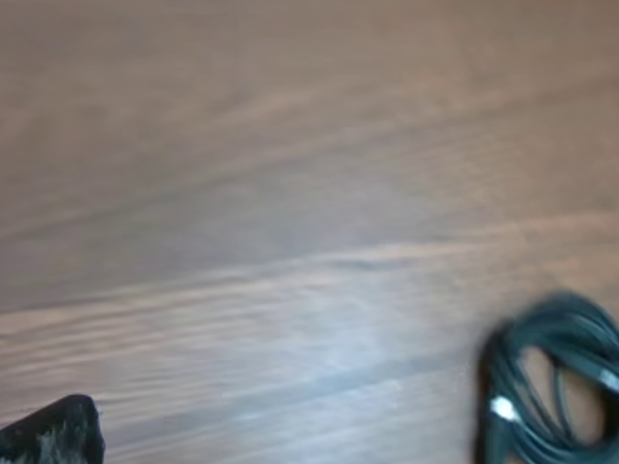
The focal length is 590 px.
I need the actual distance from the surface at x=561, y=177 to the surface at x=148, y=257, not the on-screen one.
Options: 51.0 centimeters | 28.0 centimeters | 93.0 centimeters
28.0 centimeters

How far apart are the surface at x=2, y=124 and the surface at x=394, y=286 in real space, point to point?
Options: 15.3 centimeters | 9.4 centimeters | 24.8 centimeters
24.8 centimeters

Depth order question: does the surface at x=561, y=177 come after the surface at x=148, y=257 going away from the camera?
Options: No | Yes
Yes

Measure the surface at x=454, y=95 to the surface at x=554, y=57, straight line.
Options: 3.0 centimeters | 10.3 centimeters | 5.5 centimeters
10.3 centimeters

Who's farther from the camera here, the surface at x=554, y=57 or the surface at x=2, y=124?
Options: the surface at x=554, y=57 | the surface at x=2, y=124
the surface at x=554, y=57

